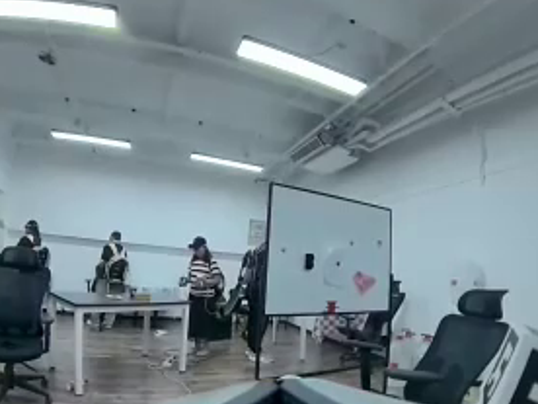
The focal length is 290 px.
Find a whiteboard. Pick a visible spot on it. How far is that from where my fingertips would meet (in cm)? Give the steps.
Where the fingertips would meet: pixel (288, 366), depth ~ 11.0 cm
Whiteboard: pixel (324, 256), depth ~ 206.9 cm
Forward = object depth - fingertip depth = 206.9 - 11.0 = 195.9 cm
Right of the fingertips ~ 39.4 cm
Down from the fingertips ~ 13.3 cm
Straight-line distance = sqrt(forward**2 + right**2 + down**2) = sqrt(195.9**2 + 39.4**2 + 13.3**2) = 200.3 cm
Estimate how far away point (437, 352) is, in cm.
142.6
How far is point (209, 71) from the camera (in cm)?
304.4
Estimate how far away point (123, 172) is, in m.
4.96
